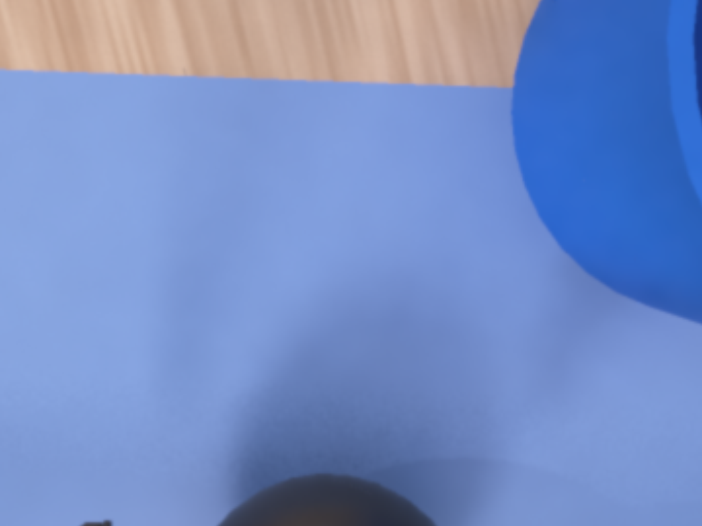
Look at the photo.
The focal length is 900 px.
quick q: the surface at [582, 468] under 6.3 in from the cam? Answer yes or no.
No
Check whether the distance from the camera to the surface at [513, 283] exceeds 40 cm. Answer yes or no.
No
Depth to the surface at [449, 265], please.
The surface at [449, 265] sits about 19.7 cm away.
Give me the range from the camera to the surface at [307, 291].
It's roughly 19.6 cm from the lens.
